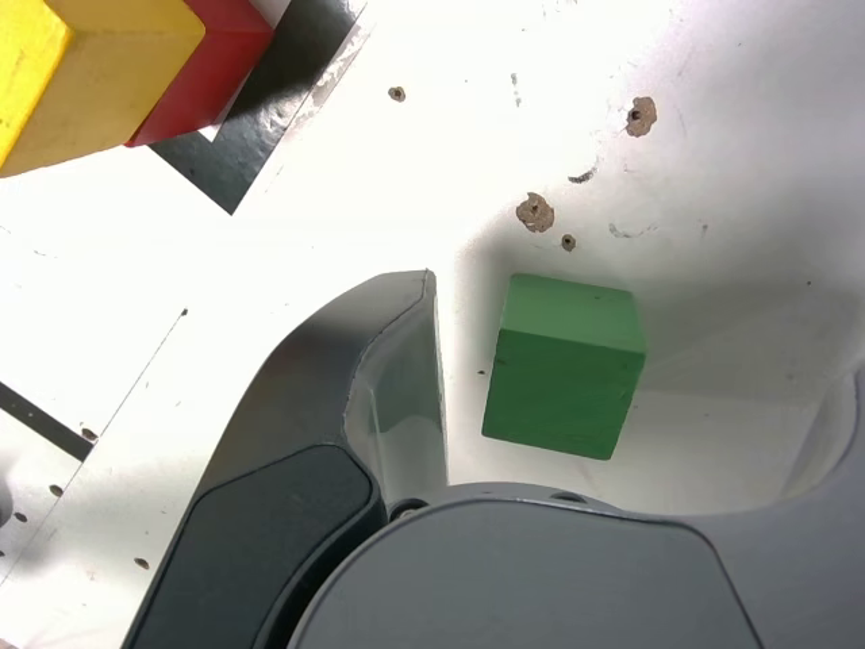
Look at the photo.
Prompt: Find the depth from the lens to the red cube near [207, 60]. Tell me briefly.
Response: Estimated at 13.5 cm.

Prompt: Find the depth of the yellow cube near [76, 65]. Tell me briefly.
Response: Estimated at 9.6 cm.

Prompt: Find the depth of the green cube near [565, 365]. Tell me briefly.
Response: Estimated at 14.7 cm.

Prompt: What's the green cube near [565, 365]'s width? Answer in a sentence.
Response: It measures about 4.0 cm.

